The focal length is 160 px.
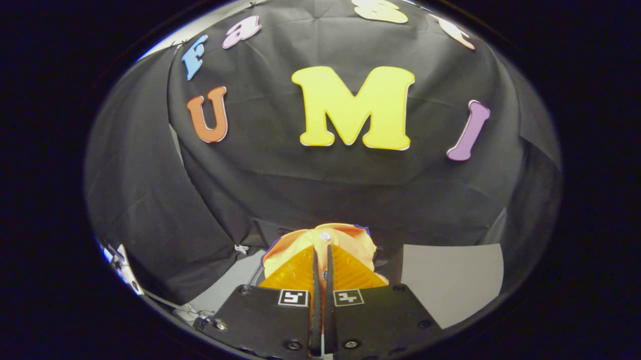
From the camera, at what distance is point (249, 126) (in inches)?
21.06

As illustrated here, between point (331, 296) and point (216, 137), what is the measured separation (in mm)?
792

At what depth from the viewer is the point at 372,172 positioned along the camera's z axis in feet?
1.897

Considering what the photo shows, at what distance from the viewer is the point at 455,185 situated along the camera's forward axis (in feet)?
1.764

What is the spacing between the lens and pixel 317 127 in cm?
48.8

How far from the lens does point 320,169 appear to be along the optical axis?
0.616 m

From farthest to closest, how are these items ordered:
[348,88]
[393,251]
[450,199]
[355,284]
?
[393,251], [450,199], [348,88], [355,284]

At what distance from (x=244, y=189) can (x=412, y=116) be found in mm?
875

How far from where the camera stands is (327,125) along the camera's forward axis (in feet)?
1.562

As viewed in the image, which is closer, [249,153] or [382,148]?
[382,148]

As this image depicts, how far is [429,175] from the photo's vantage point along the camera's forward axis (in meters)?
0.543

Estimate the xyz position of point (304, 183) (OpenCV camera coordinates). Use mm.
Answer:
(-88, 6, 695)

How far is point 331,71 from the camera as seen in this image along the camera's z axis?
0.347 m

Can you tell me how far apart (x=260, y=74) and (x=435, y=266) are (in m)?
0.782

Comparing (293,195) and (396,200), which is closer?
(396,200)

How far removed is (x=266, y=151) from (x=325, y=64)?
439 millimetres

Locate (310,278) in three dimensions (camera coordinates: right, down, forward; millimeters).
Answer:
(-9, 70, 84)
